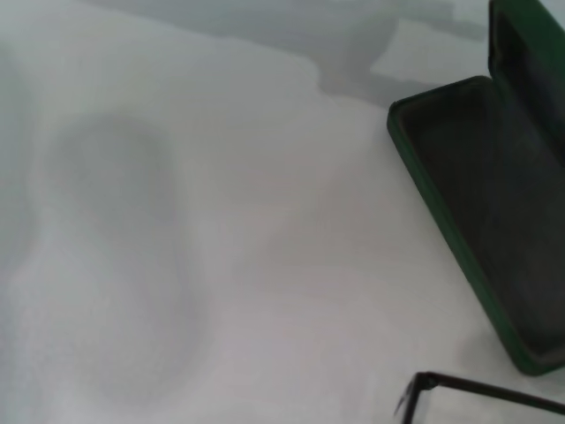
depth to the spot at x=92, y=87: 13.8 in.
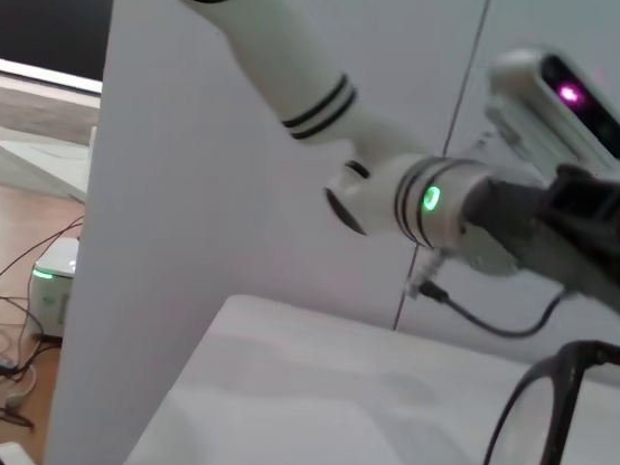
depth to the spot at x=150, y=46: 27.0 in.
